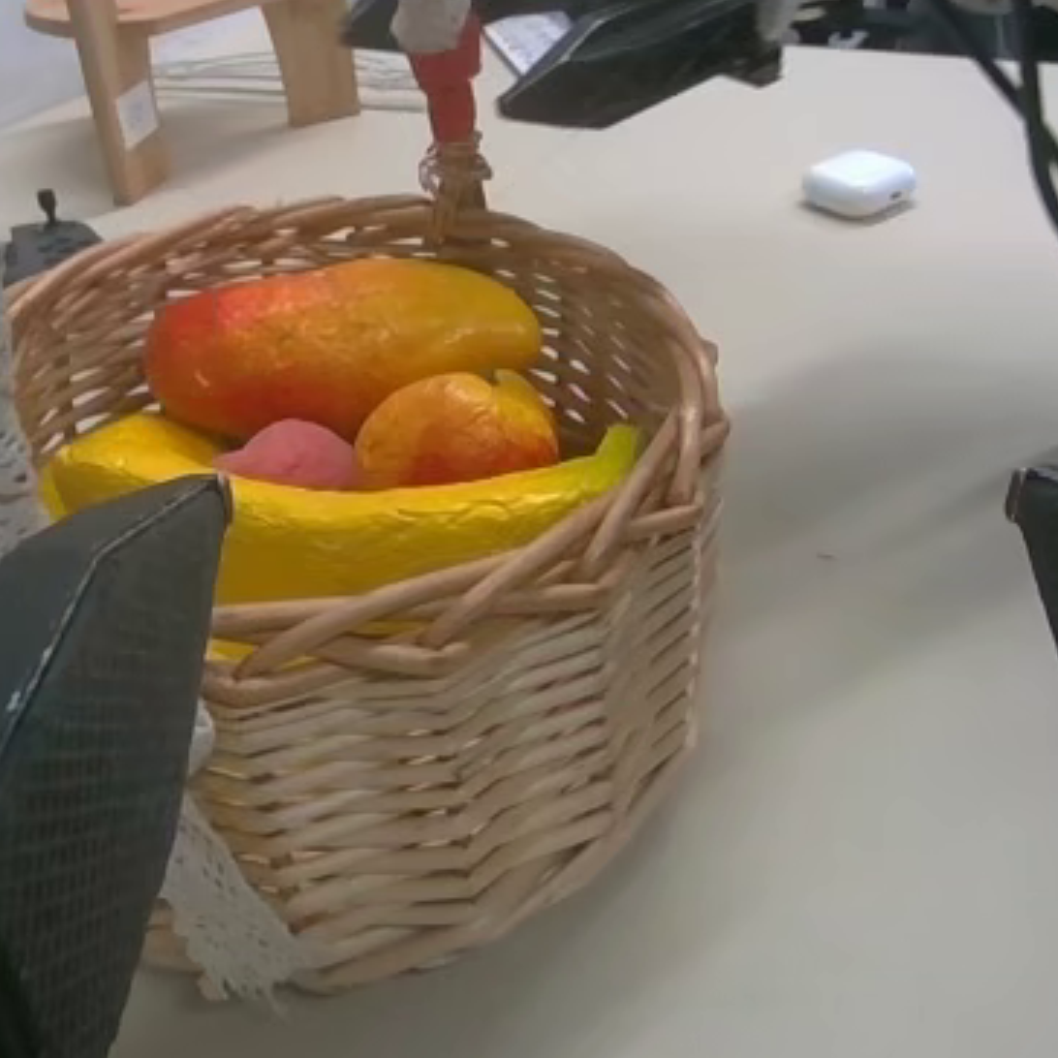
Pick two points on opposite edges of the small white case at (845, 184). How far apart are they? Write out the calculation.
Real size ≈ 5.7 cm
Edges: (803, 184), (917, 184)
Apparent size = 917 - 803 = 114 px
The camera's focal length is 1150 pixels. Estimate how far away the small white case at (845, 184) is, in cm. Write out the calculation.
Depth = focal length · real size / apparent size = 1150 · 5.7 / 114 = 57.5 cm
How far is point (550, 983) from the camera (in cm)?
25.1
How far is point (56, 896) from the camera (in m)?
0.065
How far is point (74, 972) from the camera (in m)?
0.067
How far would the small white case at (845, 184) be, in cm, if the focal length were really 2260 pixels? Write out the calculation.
Depth = focal length · real size / apparent size = 2260 · 5.7 / 114 = 113.0 cm
